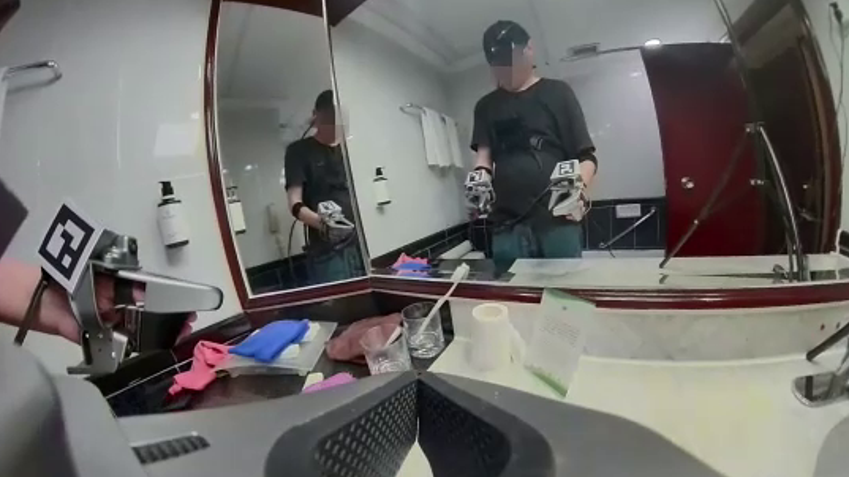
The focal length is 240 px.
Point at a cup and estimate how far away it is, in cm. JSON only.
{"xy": [384, 359], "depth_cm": 38.3}
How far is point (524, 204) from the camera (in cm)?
94.1
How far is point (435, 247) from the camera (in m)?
1.473
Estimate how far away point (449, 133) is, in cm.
151.6
